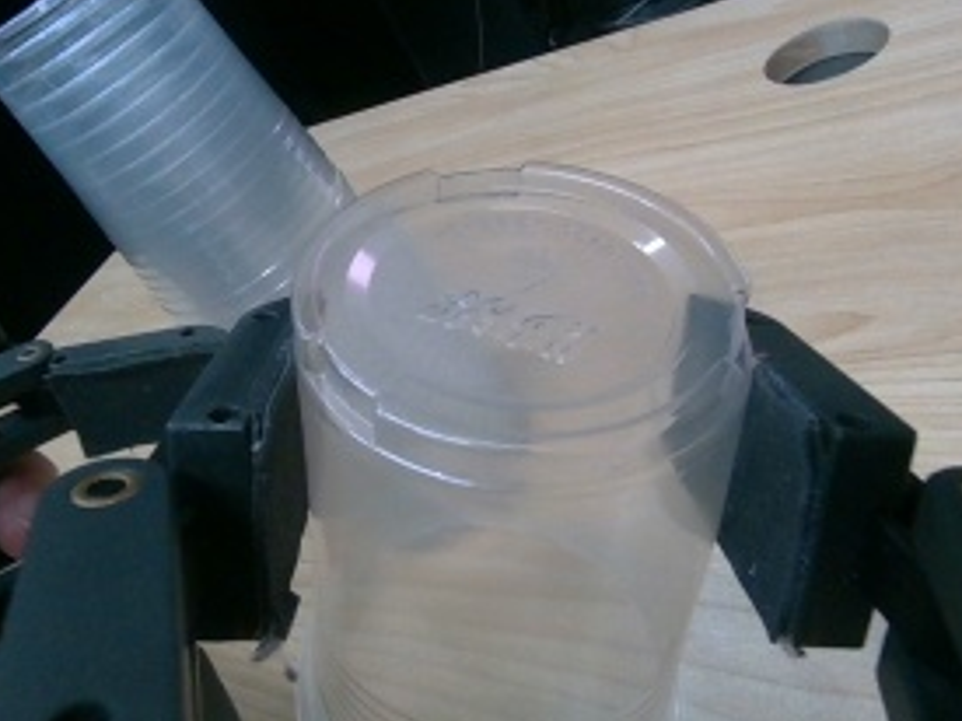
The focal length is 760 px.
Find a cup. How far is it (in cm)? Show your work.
Pixel: (494, 621)
Edges: (309, 453), (732, 453)
Apparent size = 732 − 309 = 423 px
Actual size ≈ 4.6 cm
Depth = focal length × actual size ÷ apparent size = 760 × 4.6 ÷ 423 = 8.3 cm
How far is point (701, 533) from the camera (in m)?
0.09
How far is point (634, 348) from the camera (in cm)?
7.9
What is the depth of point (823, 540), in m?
0.07
